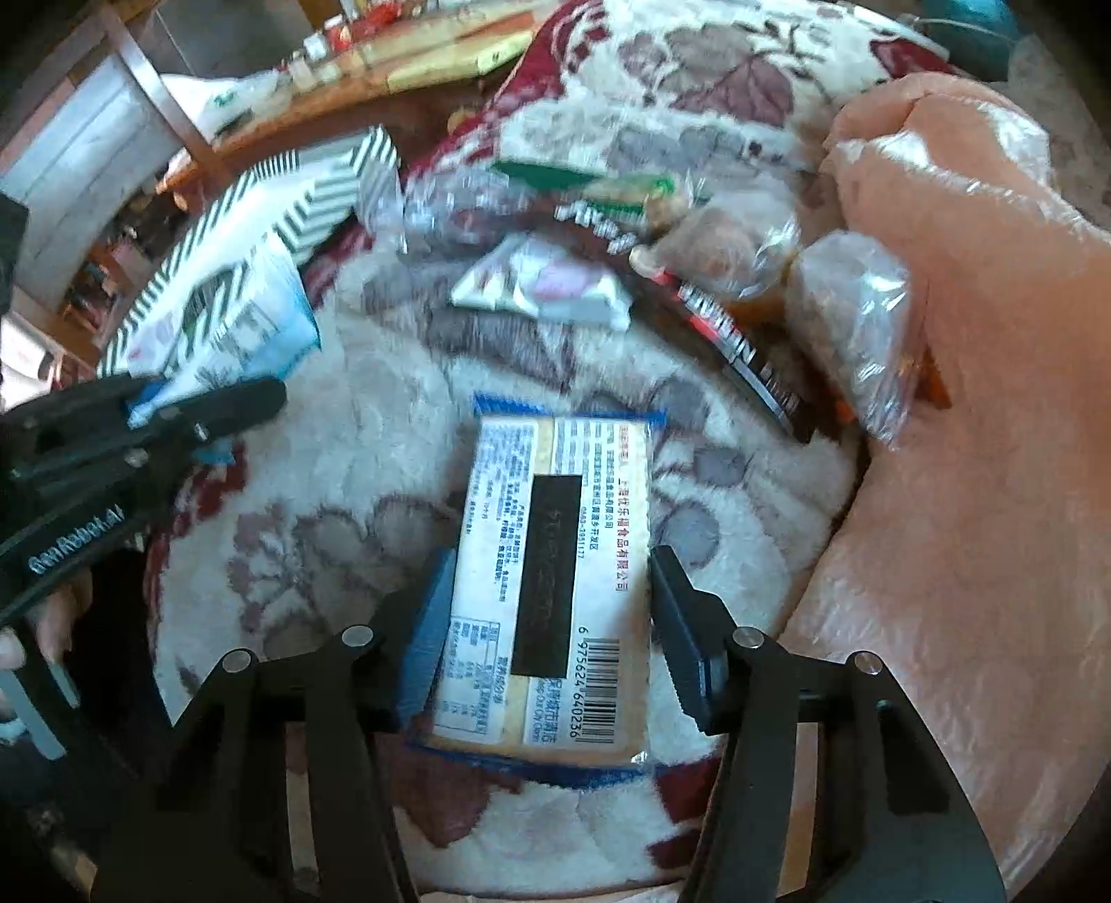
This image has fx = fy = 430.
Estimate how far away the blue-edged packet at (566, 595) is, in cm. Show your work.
True size ≈ 4.9 cm
Edge pixels: (455, 583), (648, 604)
Size in pixels = √((648 - 455)² + (604 - 583)²) = 194 px
Depth = focal length × true size / size in pixels = 430 × 4.9 / 194 = 10.9 cm
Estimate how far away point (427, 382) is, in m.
0.180
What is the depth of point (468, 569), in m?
0.108
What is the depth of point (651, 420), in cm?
15.9
